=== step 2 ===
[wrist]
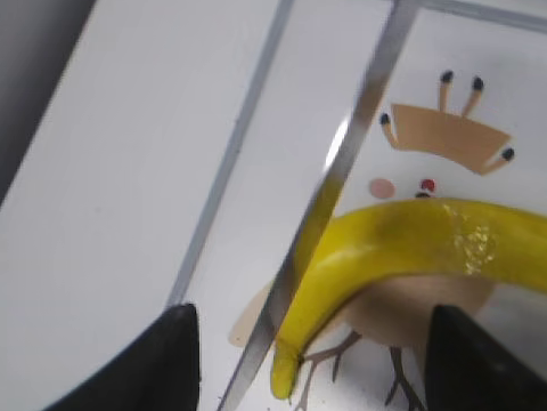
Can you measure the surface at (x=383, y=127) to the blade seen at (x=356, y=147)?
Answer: Approx. 1.8 centimeters
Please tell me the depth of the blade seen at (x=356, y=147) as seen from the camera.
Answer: Approx. 28.9 centimeters
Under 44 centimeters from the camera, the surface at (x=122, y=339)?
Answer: Yes
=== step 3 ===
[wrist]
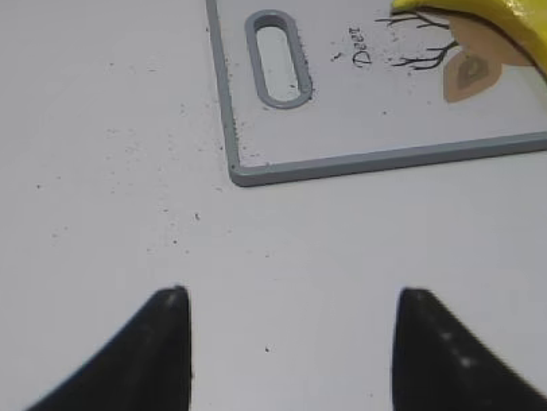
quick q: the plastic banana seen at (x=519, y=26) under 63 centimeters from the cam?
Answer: Yes
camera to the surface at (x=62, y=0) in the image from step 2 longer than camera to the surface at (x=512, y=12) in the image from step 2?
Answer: Yes
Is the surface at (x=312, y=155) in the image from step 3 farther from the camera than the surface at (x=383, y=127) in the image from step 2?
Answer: Yes
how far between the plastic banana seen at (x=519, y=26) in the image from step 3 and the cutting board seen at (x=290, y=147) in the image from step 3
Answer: Approx. 19.4 centimeters
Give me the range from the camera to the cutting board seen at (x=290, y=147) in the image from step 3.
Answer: Approx. 43.9 centimeters
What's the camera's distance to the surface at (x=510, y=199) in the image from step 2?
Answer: Approx. 26.5 centimeters
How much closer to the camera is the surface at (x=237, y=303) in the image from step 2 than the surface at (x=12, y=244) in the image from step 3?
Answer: 11.2 centimeters
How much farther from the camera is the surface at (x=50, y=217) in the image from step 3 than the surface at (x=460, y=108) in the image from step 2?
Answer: 13.3 centimeters
